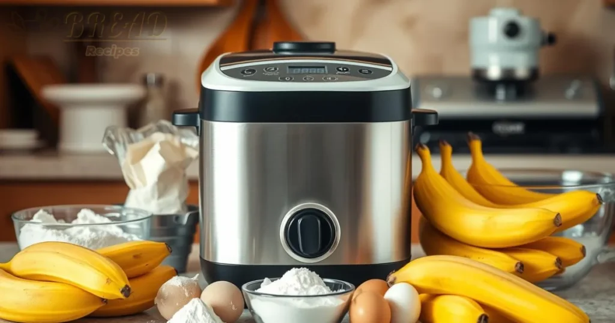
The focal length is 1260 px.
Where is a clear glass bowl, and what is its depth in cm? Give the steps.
Location: (70, 213)
Endpoints: (15, 226), (150, 223)
Apparent span = sqrt((150 - 15)^2 + (226 - 223)^2) = 135 px
Physical span ≈ 16.0 cm
Distance = focal length * physical span / apparent span = 1260 * 16.0 / 135 = 149.3 cm
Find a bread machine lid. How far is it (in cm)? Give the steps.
Location: (304, 86)
Endpoints: (202, 86), (409, 88)
Apparent span = sqrt((409 - 202)^2 + (88 - 86)^2) = 207 px
Physical span ≈ 24.0 cm
Distance = focal length * physical span / apparent span = 1260 * 24.0 / 207 = 146.1 cm
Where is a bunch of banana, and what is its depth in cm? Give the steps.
Location: (486, 290)
Endpoints: (403, 266), (588, 318)
Apparent span = sqrt((588 - 403)^2 + (318 - 266)^2) = 192 px
Physical span ≈ 19.9 cm
Distance = focal length * physical span / apparent span = 1260 * 19.9 / 192 = 130.6 cm
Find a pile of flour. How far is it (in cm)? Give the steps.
Location: (73, 232)
Endpoints: (21, 229), (138, 238)
Apparent span = sqrt((138 - 21)^2 + (238 - 229)^2) = 117 px
Physical span ≈ 13.6 cm
Distance = focal length * physical span / apparent span = 1260 * 13.6 / 117 = 146.5 cm
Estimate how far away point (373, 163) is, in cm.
145.2
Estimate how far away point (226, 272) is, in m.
1.463
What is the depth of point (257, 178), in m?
1.444
